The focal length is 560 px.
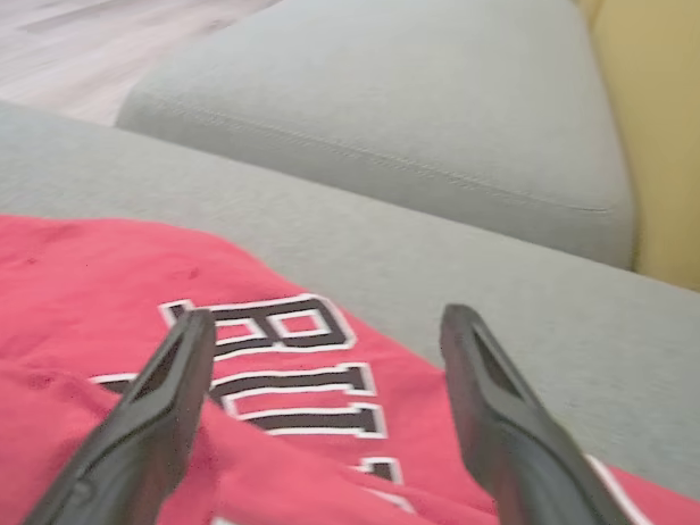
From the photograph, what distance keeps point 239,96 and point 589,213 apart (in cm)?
35.9

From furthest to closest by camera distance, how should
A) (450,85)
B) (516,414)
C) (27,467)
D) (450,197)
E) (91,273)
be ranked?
(450,85), (450,197), (91,273), (27,467), (516,414)

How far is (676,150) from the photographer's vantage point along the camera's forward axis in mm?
555

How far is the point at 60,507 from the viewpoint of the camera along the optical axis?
0.07 m

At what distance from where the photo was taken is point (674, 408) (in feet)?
0.84

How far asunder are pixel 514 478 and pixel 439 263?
256mm

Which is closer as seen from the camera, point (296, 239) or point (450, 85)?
point (296, 239)

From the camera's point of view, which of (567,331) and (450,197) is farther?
(450,197)

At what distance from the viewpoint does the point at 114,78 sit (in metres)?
1.44

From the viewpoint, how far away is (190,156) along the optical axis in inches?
16.04

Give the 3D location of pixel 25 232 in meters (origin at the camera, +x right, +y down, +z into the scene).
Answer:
(-0.144, -0.014, 0.241)

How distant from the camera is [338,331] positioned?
0.21 meters

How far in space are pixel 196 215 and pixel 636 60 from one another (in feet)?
2.41

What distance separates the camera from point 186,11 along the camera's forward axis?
206.0cm

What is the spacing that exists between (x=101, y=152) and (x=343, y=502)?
0.32 metres

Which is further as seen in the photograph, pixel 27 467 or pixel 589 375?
pixel 589 375

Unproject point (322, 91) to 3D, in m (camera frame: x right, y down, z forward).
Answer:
(-0.030, -0.177, 0.586)

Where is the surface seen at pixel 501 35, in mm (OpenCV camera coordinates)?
(223, -336, 851)

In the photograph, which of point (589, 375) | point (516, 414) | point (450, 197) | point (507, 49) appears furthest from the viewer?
point (507, 49)

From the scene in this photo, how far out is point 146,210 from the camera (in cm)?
31.6

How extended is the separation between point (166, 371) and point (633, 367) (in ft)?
0.83

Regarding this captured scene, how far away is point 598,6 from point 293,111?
1.10m

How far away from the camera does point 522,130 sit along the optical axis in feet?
1.91
